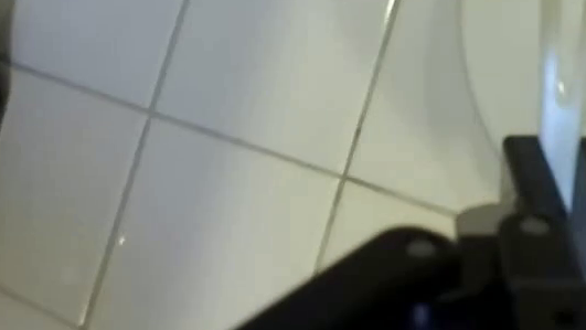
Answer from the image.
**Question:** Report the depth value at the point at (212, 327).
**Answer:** approximately 39.5 cm

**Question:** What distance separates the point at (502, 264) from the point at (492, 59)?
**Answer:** approximately 21.3 cm

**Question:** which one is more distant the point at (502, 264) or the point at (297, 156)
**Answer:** the point at (297, 156)

